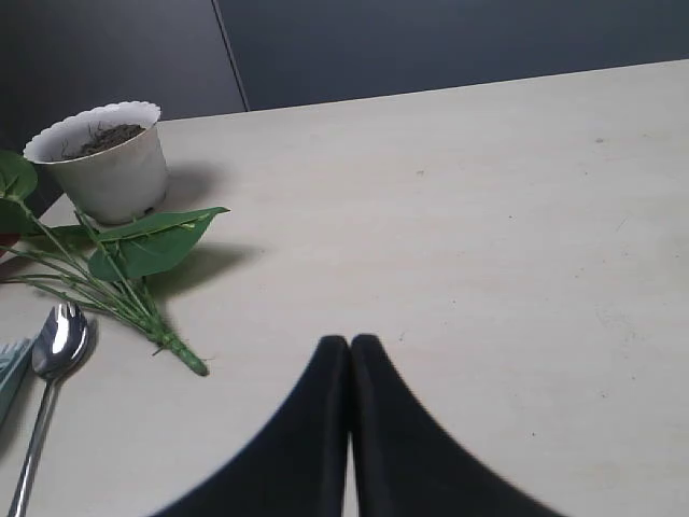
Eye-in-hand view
how far is the leafy green stem near (135, 270) off the gripper centerline, left or right?
[A] left 0.158 m [B] right 0.158 m
[A] left 0.158 m
What forward distance along the gripper's pointing direction separates the fingertips from the white flower pot near (103, 162)?
[A] 1.075 m [B] 0.624 m [C] 0.362 m
[C] 0.362 m
What lateral offset separates the metal spoon near (48, 372) from the gripper's fingertips?
[A] right 0.200 m [B] left 0.200 m
[B] left 0.200 m
Does the white flower pot near (103, 162) appear on the left or right relative to the tool tip?
[A] left [B] right
[A] left
Is the gripper going to be short of the metal spoon near (48, 372) even after moving 0.3 m in the direction it points?
[A] No [B] Yes
[A] No
